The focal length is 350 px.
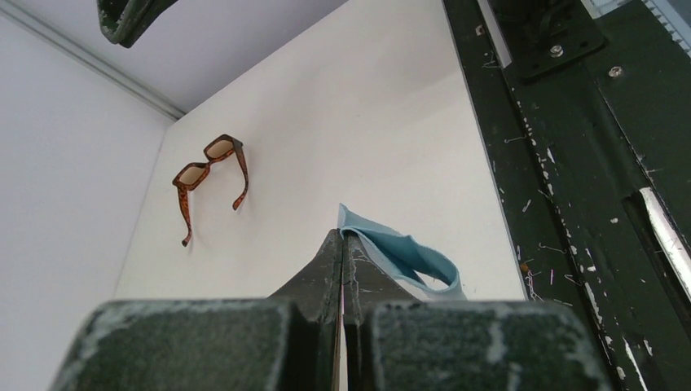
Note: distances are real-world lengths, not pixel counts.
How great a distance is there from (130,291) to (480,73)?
2.163ft

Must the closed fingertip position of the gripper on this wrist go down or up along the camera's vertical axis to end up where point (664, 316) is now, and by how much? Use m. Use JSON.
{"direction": "down", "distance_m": 0.054}

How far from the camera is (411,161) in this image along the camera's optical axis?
1.237 ft

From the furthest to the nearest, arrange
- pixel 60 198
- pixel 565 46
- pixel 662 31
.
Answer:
1. pixel 60 198
2. pixel 565 46
3. pixel 662 31

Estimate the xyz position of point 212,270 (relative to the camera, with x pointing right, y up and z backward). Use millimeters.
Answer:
(-196, -104, -505)

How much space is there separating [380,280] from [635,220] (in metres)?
0.241

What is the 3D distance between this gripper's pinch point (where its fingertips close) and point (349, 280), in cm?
5.8

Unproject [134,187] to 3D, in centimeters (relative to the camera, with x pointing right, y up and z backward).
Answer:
(-46.2, 2.3, -75.6)

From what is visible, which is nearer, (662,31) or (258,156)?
(662,31)

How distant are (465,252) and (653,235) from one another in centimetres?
12.6

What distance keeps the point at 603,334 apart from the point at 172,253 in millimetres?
592

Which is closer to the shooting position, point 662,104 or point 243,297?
point 662,104

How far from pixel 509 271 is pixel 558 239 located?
0.159 ft

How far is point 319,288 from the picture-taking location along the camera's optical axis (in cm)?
8.6

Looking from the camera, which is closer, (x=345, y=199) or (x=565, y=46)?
(x=565, y=46)

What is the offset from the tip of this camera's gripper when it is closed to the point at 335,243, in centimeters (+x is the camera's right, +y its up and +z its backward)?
(-0.3, 0.1, 2.3)

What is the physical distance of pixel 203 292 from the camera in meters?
0.497

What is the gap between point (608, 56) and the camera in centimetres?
29.4

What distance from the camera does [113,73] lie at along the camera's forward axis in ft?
2.521

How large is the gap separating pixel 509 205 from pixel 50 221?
73.0 cm

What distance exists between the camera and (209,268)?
513 mm

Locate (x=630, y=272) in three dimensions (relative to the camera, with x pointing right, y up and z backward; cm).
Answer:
(18.5, -4.9, -22.9)

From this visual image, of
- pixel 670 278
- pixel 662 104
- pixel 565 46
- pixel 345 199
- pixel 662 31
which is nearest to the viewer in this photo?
pixel 670 278

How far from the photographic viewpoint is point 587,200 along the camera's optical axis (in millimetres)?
261

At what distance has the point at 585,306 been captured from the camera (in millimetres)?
251

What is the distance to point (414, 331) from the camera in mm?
32

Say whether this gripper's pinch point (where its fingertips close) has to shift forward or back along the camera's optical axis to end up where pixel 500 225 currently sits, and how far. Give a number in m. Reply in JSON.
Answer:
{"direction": "forward", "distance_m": 0.144}
